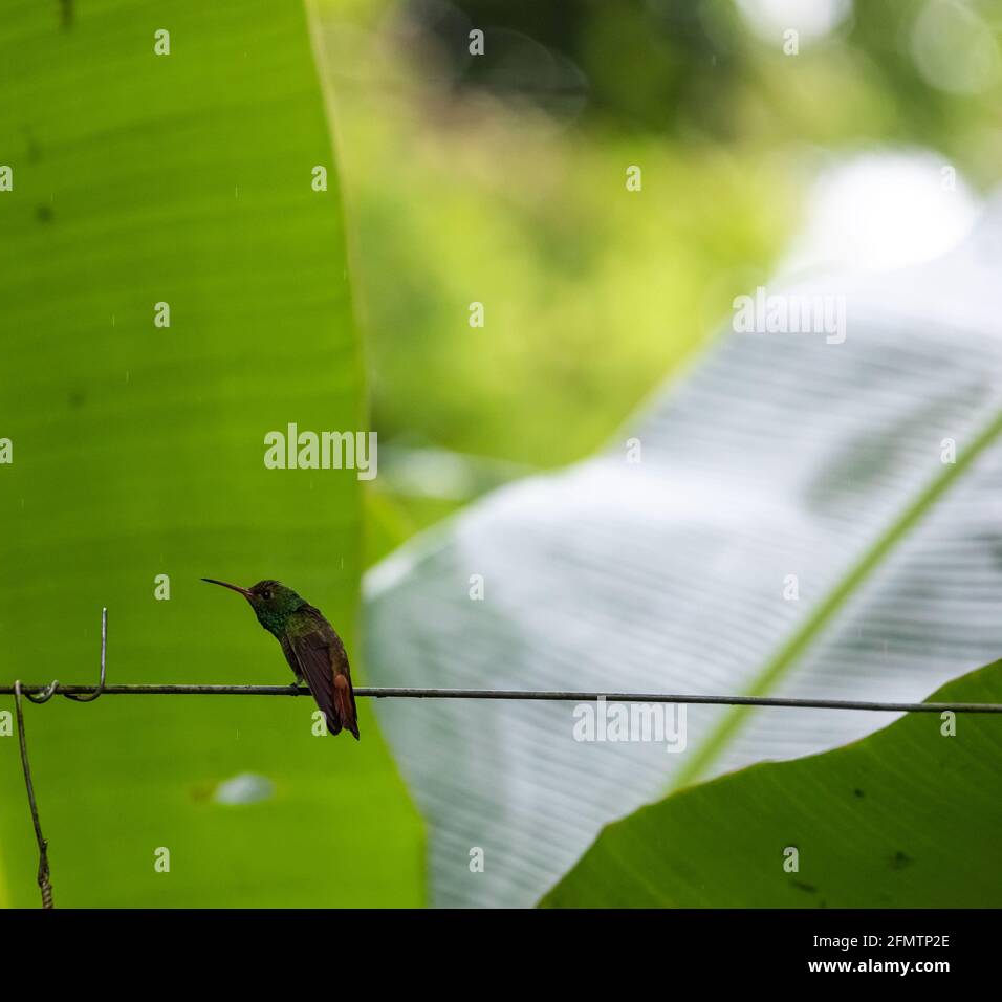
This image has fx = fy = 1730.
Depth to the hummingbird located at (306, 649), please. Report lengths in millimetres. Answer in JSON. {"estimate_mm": 746}
